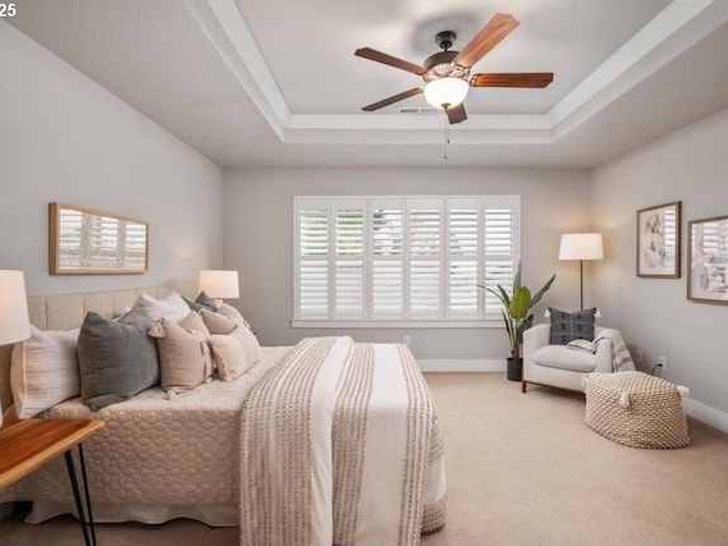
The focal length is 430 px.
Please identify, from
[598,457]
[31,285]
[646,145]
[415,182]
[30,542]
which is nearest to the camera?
[30,542]

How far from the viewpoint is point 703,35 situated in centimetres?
223

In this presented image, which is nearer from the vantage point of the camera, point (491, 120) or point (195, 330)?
point (195, 330)

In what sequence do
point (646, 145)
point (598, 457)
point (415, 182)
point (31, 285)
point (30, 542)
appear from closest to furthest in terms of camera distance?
point (30, 542), point (31, 285), point (598, 457), point (646, 145), point (415, 182)

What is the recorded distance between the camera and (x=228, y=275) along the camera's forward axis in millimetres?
4108

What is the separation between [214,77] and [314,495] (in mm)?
2483

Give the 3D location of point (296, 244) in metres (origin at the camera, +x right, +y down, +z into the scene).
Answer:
(-0.81, -0.33, 5.08)

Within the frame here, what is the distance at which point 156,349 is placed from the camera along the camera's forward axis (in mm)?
2300

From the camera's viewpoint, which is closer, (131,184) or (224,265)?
(131,184)

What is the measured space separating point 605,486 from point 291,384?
6.16 ft

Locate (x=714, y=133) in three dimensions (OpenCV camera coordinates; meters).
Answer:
(2.72, -1.08, 3.30)

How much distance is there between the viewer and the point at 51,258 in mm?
2434

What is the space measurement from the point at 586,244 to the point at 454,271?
1.43 metres

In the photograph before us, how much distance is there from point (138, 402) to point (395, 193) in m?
3.71

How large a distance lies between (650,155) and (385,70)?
271 centimetres

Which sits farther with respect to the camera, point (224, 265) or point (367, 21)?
point (224, 265)

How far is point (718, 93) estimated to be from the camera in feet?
9.58

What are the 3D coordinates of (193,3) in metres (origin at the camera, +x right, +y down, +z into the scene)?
(-0.83, -1.31, 2.08)

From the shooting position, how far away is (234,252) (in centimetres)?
511

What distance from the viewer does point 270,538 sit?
1773 mm

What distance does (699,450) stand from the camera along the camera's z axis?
289 centimetres

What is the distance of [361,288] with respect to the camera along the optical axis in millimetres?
5086

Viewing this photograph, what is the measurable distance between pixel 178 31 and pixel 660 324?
4.40 meters
